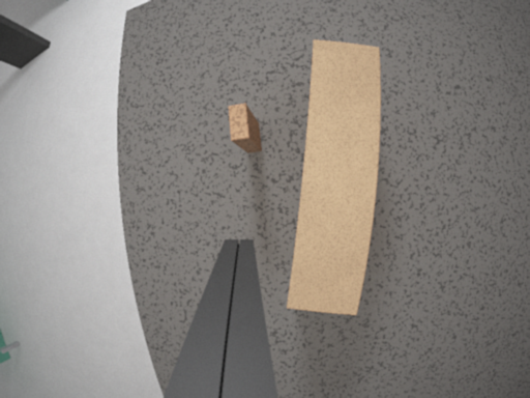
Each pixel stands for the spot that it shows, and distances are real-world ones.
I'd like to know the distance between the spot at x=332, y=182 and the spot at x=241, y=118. ~86 millimeters.
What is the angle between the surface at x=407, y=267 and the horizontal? ~0°.
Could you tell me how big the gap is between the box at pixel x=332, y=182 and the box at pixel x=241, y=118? ~44 millimeters.
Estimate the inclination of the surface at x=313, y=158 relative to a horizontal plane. ~0°.
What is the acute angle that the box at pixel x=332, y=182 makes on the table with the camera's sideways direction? ~84°.
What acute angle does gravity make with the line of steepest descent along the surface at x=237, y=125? ~90°.
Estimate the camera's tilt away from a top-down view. ~9°.
